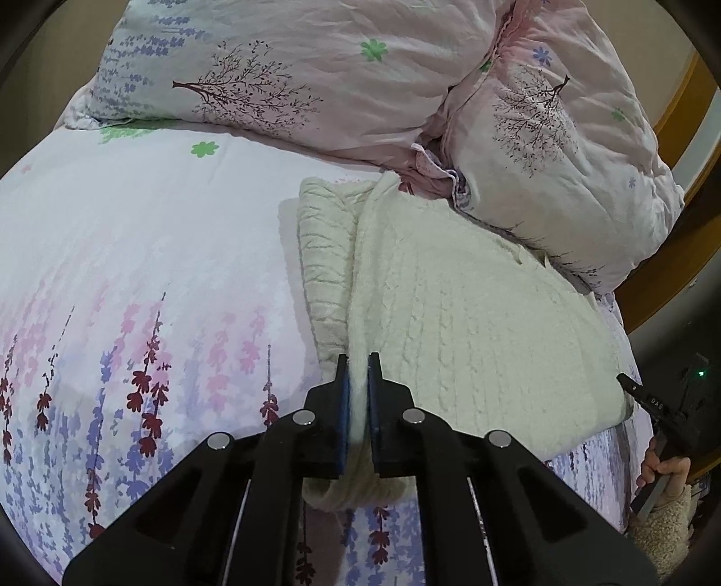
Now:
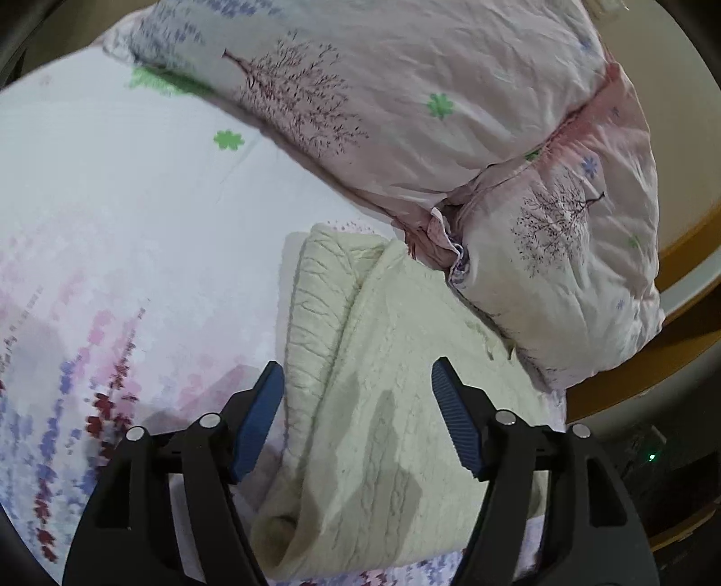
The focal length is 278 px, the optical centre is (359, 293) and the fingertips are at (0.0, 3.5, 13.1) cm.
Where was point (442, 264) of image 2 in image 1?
[443, 194]
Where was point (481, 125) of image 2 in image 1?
[420, 52]
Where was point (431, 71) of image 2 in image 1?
[352, 25]
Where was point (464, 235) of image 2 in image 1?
[453, 161]
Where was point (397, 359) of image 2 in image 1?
[413, 264]
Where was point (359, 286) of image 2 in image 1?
[357, 219]
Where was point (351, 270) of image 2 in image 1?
[346, 207]
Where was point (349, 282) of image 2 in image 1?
[347, 218]
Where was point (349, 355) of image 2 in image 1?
[365, 275]
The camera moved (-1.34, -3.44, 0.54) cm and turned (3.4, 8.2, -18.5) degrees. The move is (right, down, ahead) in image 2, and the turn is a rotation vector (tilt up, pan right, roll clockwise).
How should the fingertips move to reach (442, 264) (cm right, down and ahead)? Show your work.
In image 1: (443, 194)
Lens distortion: too large to triangulate
Depth ≈ 30.8 cm
Right of the camera ≈ 9.5 cm
Down from the camera ≈ -3.3 cm
Offset = (right, down, depth) - fingertips = (9.5, -3.3, 30.8) - (0.0, 3.5, 13.1) = (9.5, -6.8, 17.7) cm
Between the fingers? no
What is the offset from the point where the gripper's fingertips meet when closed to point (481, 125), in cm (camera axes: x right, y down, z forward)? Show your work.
In image 1: (420, 52)
Lens distortion: too large to triangulate
Depth ≈ 19.3 cm
Right of the camera ≈ 10.7 cm
Down from the camera ≈ -14.7 cm
Offset = (right, down, depth) - fingertips = (10.7, -14.7, 19.3) - (0.0, 3.5, 13.1) = (10.7, -18.2, 6.2) cm
Between the fingers? no
